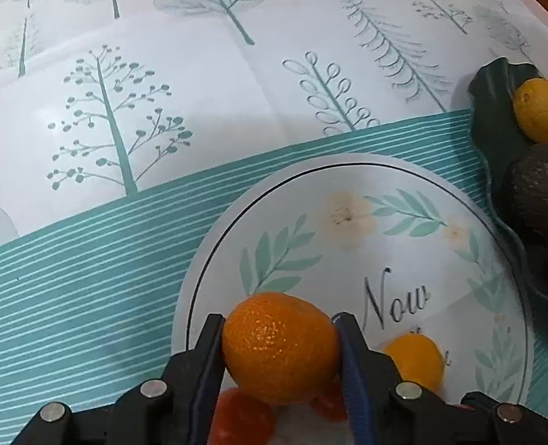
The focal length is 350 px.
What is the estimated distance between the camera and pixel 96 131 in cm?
17.3

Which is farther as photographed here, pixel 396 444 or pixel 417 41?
pixel 417 41

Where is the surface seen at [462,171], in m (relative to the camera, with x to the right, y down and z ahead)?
(0.120, -0.034, 0.196)

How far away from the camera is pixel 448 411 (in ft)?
0.213

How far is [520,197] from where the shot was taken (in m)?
0.149

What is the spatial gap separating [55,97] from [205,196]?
0.128 meters

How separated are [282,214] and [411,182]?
0.079 metres

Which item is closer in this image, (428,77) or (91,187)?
(91,187)

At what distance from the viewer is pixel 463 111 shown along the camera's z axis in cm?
21.8

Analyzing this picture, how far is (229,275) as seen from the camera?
0.503ft

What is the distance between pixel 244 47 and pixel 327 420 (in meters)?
0.221

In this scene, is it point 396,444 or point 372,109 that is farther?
point 372,109

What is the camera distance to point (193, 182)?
168 millimetres

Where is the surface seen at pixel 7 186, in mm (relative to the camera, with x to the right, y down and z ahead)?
(-152, -23, 153)

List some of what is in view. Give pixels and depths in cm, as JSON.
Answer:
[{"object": "dark green leaf dish", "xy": [491, 122], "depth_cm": 19.5}, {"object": "tabletop", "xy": [110, 251], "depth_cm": 15.0}, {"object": "orange mandarin", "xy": [281, 347], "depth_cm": 9.4}, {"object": "avocado", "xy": [547, 195], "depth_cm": 13.6}, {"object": "yellow citrus", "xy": [544, 111], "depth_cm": 18.2}]

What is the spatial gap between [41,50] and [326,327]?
271 millimetres

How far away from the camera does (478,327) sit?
0.520 feet

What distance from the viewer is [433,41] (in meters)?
0.249
